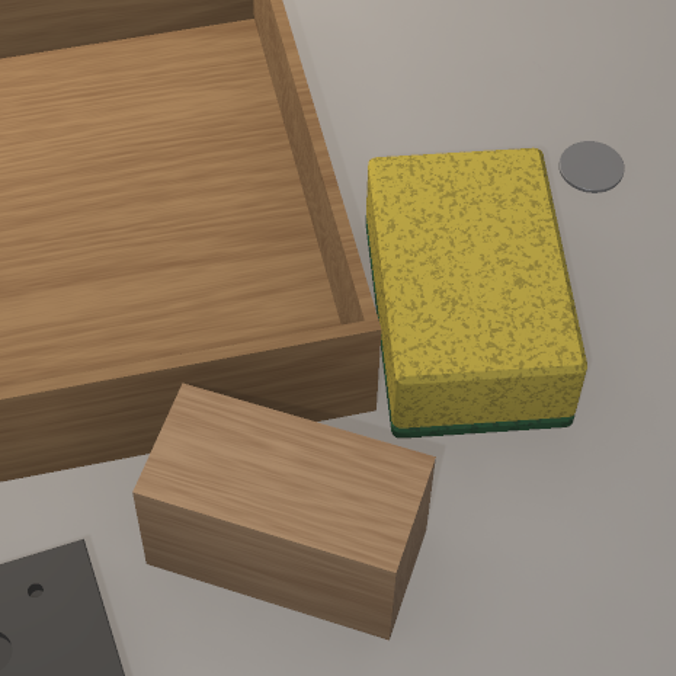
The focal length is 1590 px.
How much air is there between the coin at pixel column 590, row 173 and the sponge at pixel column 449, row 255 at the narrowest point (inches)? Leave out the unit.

0.8

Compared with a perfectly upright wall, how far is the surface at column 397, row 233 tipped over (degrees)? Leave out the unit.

90

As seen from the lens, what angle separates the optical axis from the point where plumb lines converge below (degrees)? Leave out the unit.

34

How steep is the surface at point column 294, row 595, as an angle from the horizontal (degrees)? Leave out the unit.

90

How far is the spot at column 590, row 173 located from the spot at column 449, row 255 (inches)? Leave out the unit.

3.9

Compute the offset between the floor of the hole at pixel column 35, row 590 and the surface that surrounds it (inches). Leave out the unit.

0.2

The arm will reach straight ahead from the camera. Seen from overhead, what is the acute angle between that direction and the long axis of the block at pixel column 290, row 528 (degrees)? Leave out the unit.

73

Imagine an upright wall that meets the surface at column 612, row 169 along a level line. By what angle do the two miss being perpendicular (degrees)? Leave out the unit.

0

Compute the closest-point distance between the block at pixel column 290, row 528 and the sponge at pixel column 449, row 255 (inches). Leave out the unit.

1.2

